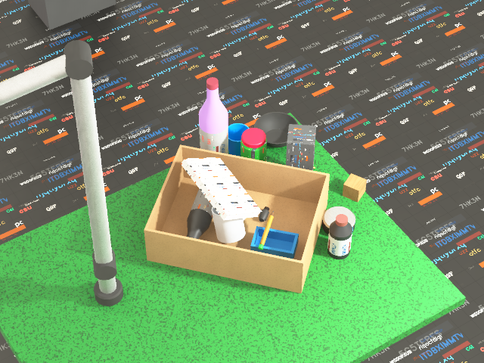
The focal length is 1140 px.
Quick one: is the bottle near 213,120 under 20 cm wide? yes
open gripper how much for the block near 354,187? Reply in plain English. I'd estimate 6 cm.
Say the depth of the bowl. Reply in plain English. About 320 cm from the camera.
